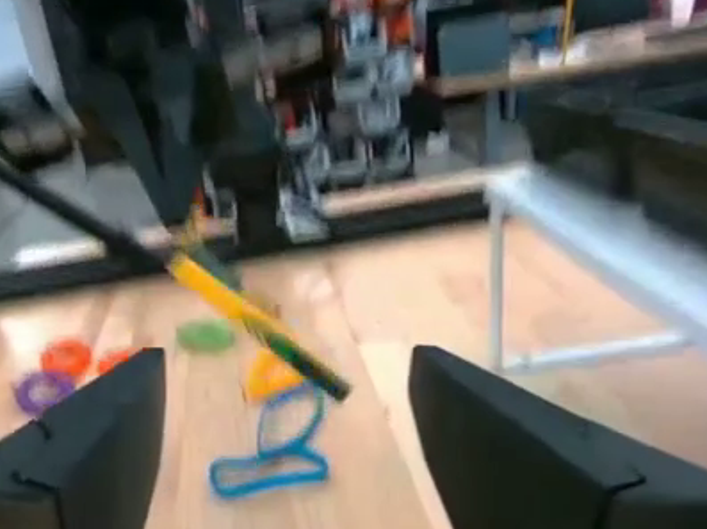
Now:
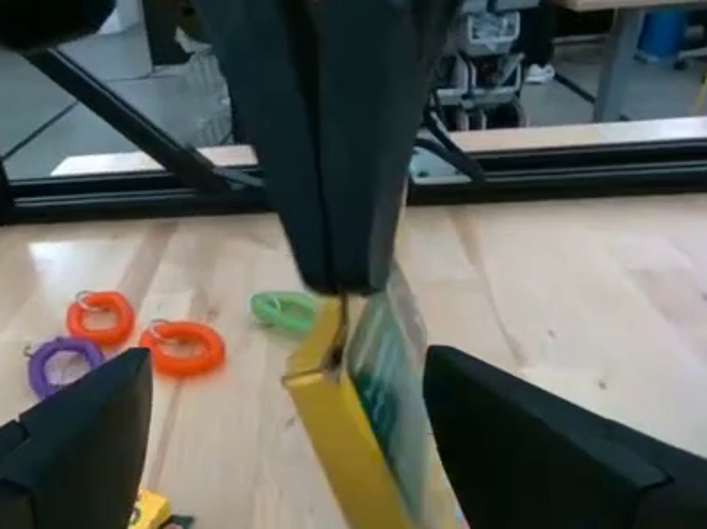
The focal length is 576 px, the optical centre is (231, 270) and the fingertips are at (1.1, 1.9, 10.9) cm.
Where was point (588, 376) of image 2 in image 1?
[397, 345]
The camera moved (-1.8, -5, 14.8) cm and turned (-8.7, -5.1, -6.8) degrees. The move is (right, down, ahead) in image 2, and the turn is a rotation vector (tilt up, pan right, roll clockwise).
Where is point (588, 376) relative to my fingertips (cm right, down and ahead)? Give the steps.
Same point in image 1: (397, 345)
Lens distortion: small
Corrected for the turn = (397, 345) rotated by (8.7, 5.1, 6.8) degrees = (447, 281)
Parallax in x = 447 − 588 = -141 px
Pixels from centre = 447 − 231 = 216 px
Depth = (focal length × move right − pixels from centre × move ahead) / parallax = (576 × (-1.8) − 216 × 14.8) / (-141) = (-1036.8 − 3196.8) / (-141) = -4233.6 / (-141) = 30.0 cm
Right of the camera ≈ 18.8 cm
Down from the camera ≈ 5.6 cm
From the fingertips = (right, down, depth) − fingertips = (18.8, 5.6, 30.0) − (1.1, 1.9, 10.9) = (17.7, 3.7, 19.1) cm
Between the fingers? no
